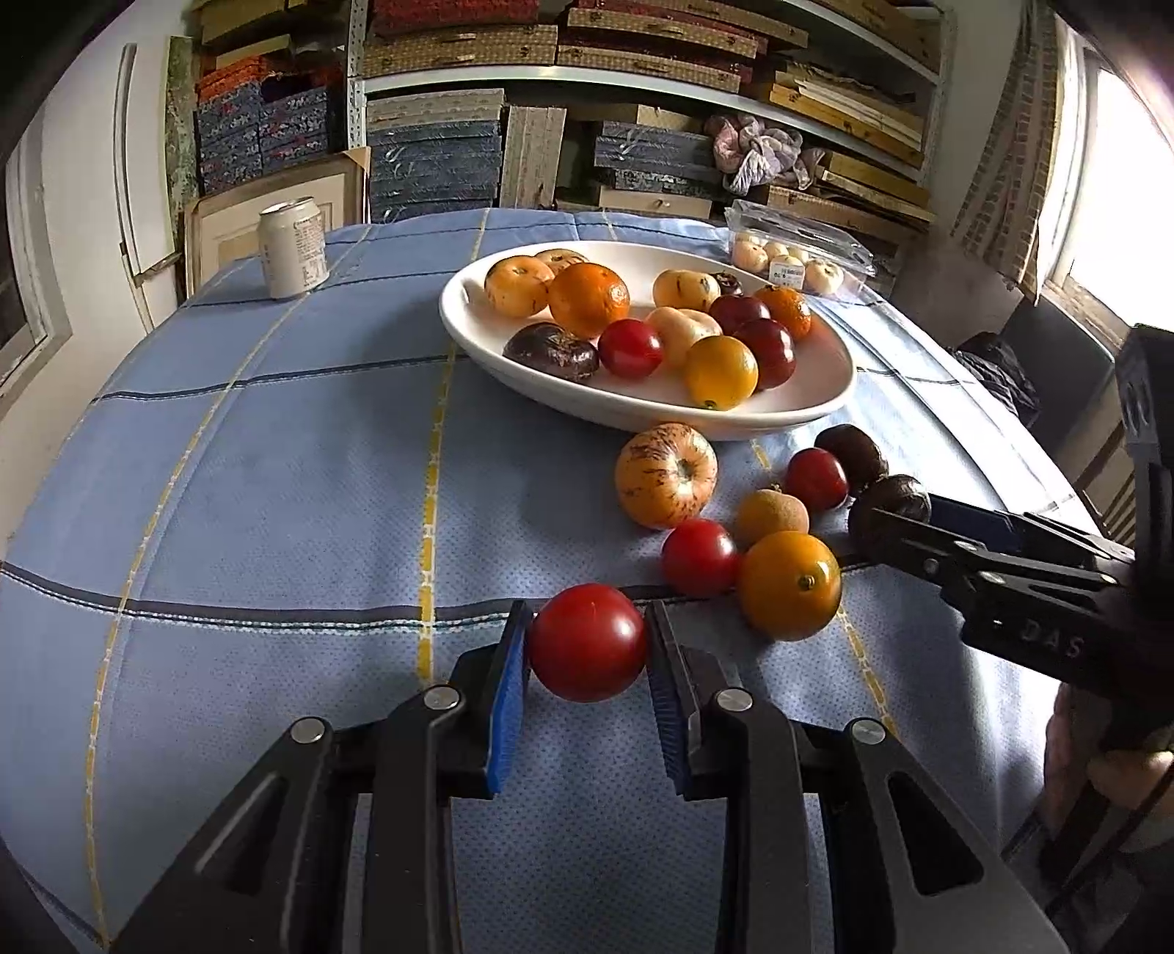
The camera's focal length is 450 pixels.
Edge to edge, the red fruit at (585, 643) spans 3.0 cm.
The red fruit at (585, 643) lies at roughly 10.2 cm from the camera.
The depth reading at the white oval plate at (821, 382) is 23.6 cm.
